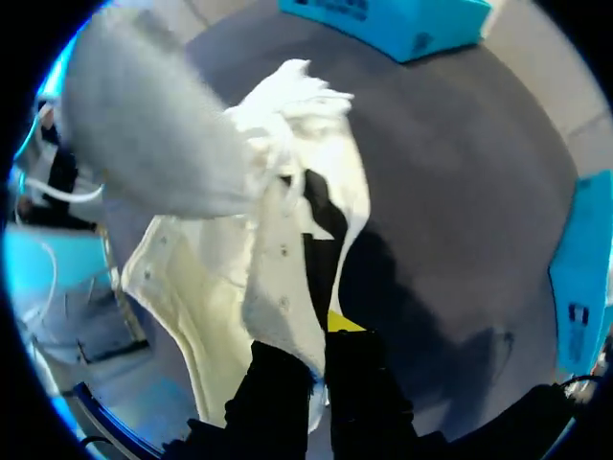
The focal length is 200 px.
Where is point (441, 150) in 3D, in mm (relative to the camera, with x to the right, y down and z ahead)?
(145, -102, 194)

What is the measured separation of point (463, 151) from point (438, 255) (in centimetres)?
13.6

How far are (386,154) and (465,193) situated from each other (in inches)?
4.21

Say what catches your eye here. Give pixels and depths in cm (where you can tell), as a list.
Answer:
- tabletop (450, 192): 19.2 cm
- shoe (201, 277)

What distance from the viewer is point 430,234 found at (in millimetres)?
194

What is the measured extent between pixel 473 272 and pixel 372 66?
30.8 cm

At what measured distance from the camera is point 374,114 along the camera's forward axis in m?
0.21

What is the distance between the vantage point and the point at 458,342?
0.18 metres

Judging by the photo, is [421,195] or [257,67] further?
[257,67]

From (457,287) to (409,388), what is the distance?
14.4cm

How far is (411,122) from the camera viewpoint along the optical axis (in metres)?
0.20

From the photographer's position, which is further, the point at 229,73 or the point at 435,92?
the point at 229,73

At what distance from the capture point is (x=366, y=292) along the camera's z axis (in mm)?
201

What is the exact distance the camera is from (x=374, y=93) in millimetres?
207

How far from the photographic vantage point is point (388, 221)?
201mm

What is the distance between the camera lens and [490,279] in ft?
0.59

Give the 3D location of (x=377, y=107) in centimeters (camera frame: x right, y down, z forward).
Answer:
(7.2, -15.9, 20.6)
